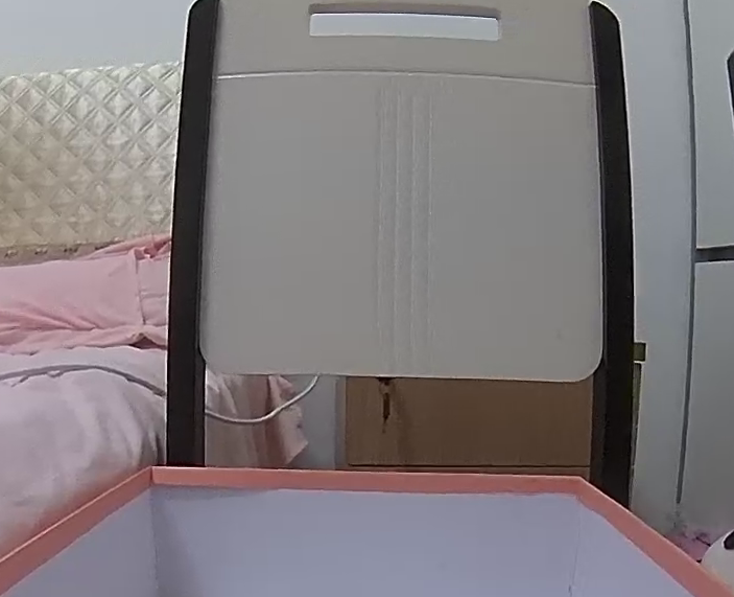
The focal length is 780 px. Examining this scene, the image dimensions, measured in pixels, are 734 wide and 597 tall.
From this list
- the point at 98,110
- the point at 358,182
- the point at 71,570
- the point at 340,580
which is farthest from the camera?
the point at 98,110

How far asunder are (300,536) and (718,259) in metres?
1.142

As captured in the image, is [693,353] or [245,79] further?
[693,353]

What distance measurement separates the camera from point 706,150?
4.661ft

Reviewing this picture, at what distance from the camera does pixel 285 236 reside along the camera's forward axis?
57.0 centimetres

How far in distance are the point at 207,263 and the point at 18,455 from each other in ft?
0.744

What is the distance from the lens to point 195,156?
0.576m

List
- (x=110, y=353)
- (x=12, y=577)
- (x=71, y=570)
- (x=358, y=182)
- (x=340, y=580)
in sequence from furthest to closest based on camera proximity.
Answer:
(x=110, y=353) > (x=358, y=182) > (x=340, y=580) > (x=71, y=570) > (x=12, y=577)

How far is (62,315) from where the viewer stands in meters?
0.922

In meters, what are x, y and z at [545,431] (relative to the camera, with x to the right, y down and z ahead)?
(0.237, 0.171, 1.008)

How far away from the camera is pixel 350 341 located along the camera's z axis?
560 millimetres

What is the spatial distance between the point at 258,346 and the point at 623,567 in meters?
0.298

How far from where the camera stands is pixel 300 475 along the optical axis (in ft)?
1.709

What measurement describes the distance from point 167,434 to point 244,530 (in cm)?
11.0

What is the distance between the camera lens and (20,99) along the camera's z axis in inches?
51.28

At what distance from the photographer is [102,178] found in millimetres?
1300

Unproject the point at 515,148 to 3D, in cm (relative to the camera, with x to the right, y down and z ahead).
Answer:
(11.0, -11.4, 57.4)

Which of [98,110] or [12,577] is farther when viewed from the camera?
[98,110]

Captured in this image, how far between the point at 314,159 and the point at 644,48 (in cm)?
114.0

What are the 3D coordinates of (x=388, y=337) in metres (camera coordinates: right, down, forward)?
(0.016, 0.027, 0.560)

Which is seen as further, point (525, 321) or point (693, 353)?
point (693, 353)

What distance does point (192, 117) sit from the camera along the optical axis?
22.82 inches

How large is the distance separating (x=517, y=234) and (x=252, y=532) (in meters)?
0.285
